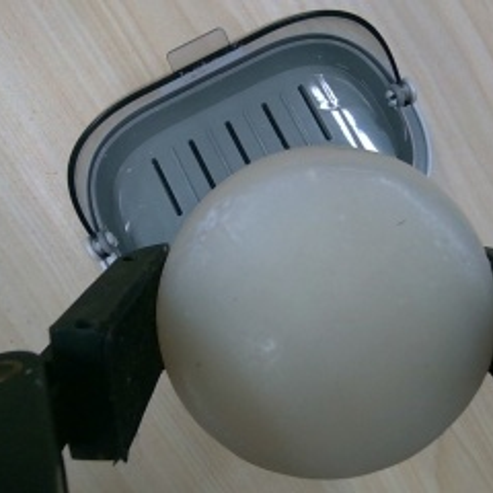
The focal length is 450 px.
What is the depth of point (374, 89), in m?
0.17
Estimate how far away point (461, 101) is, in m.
0.21
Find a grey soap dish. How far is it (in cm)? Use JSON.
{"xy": [294, 87], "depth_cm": 17.4}
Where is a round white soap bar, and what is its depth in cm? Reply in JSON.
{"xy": [327, 313], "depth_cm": 7.7}
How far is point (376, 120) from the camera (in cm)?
17.2
